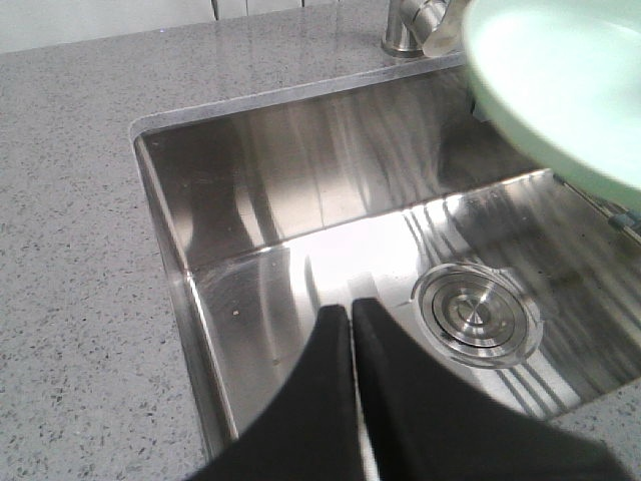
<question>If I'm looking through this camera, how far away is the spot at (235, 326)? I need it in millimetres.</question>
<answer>~503mm</answer>
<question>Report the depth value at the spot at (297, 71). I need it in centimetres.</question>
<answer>~52.4cm</answer>
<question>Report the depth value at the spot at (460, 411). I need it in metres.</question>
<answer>~0.069m</answer>
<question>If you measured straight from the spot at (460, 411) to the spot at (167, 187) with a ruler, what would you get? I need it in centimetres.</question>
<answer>~39.7cm</answer>
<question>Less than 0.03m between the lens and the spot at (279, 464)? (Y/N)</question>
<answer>N</answer>
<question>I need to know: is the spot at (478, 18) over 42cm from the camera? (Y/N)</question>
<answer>N</answer>
